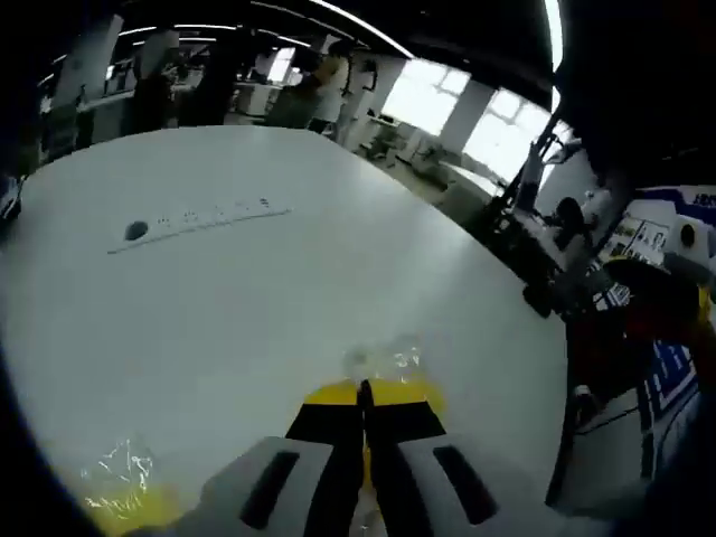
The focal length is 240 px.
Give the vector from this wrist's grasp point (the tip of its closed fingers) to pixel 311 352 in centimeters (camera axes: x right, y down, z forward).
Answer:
(-4.5, 2.8, 8.4)

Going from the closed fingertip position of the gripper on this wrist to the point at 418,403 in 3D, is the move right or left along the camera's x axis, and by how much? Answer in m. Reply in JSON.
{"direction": "right", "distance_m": 0.024}

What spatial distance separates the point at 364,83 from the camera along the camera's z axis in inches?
101.53

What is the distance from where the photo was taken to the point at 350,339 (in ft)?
0.77

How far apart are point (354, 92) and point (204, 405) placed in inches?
143.36

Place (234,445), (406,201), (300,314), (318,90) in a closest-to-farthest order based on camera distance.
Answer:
(234,445)
(300,314)
(406,201)
(318,90)

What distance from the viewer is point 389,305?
293mm

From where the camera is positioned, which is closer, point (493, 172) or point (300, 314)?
point (300, 314)

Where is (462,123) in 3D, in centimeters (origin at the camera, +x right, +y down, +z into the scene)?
(198.0, -286.7, 376.2)

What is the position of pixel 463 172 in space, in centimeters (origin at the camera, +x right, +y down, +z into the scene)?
(96.0, -90.8, 198.2)

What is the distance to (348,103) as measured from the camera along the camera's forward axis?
2798 mm

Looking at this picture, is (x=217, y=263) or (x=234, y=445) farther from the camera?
(x=217, y=263)

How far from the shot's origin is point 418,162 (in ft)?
14.40

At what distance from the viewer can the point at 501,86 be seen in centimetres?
294.3

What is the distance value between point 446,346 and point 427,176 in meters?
4.71

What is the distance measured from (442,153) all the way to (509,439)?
4.81m

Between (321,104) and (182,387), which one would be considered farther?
(321,104)

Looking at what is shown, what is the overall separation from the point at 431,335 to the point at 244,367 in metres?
0.21

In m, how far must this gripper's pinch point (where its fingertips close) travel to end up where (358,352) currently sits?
0.11

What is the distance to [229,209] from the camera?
1.024 feet

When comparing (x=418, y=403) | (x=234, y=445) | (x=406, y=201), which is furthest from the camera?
(x=406, y=201)

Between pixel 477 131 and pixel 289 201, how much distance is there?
475.4cm

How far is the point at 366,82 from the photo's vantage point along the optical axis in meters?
2.56

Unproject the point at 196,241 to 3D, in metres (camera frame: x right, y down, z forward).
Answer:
(-0.210, -0.034, 0.245)

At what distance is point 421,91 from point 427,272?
5425 mm

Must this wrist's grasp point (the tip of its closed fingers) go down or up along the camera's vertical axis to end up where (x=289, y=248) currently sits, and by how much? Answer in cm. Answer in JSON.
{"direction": "up", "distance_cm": 7.6}

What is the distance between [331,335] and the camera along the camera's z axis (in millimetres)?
230
